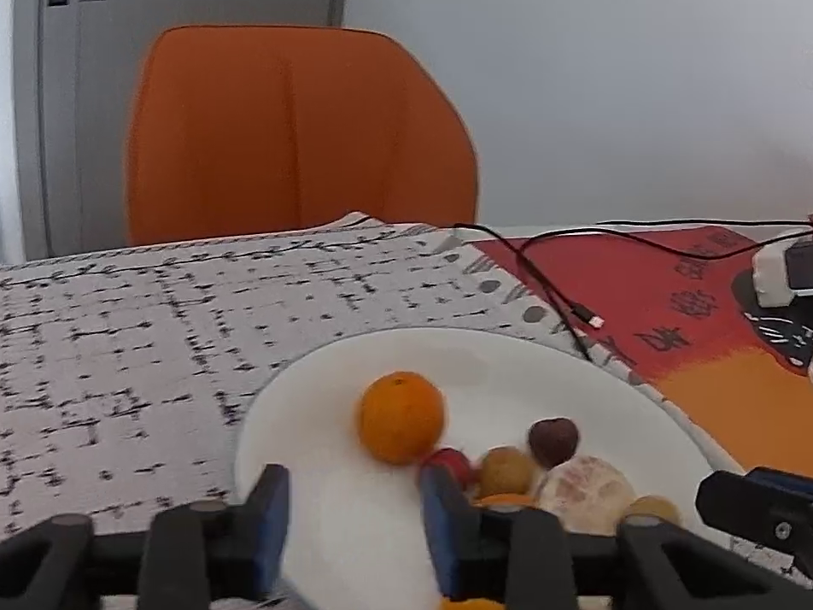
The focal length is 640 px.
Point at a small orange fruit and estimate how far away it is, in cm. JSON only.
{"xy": [400, 412], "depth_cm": 27.2}
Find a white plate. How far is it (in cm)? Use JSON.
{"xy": [358, 562], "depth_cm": 23.1}
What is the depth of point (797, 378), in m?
0.420
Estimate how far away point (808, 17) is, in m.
0.591
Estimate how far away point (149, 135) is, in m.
0.603
